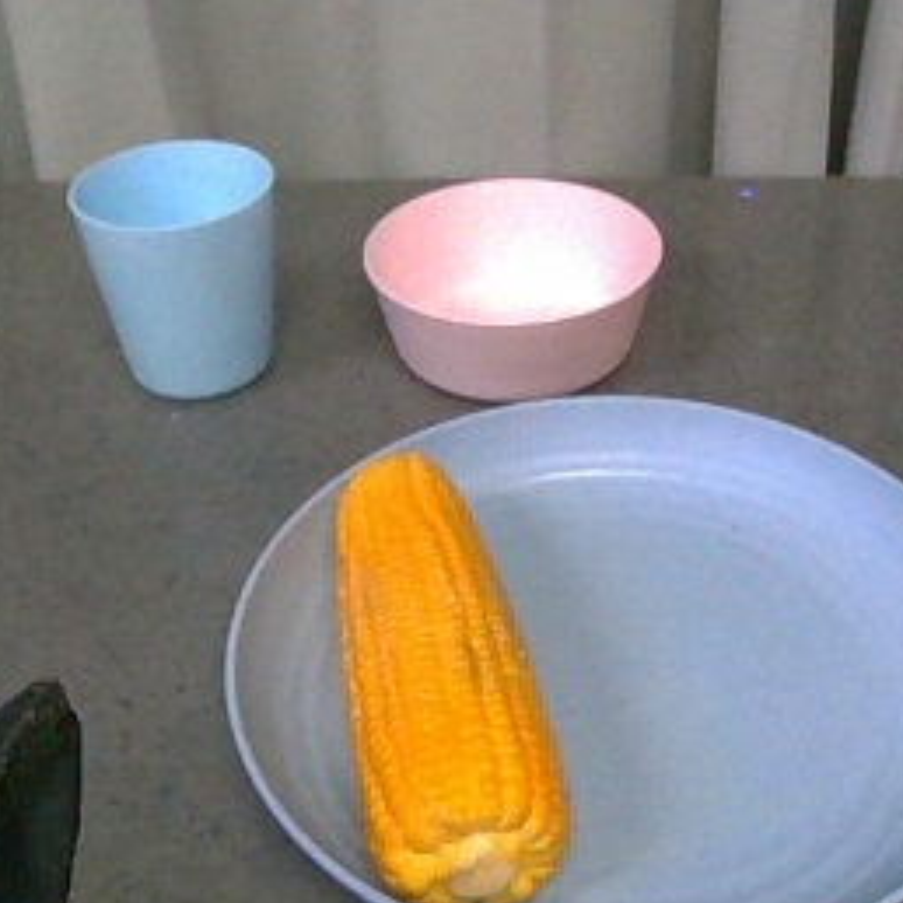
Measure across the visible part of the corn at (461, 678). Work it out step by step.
True size ≈ 4.7 cm
Edge pixels: (349, 696), (528, 668)
Size in the image = √((528 - 349)² + (696 - 668)²) = 181 px
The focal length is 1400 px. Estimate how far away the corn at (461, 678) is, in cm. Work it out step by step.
Distance = focal length × true size / size in the image = 1400 × 4.7 / 181 = 36.4 cm
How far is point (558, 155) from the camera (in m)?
0.71
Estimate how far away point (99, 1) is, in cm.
65.5
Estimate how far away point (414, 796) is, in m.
0.33
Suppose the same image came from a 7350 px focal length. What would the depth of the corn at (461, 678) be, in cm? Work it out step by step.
Distance = focal length × true size / size in the image = 7350 × 4.7 / 181 = 190.9 cm
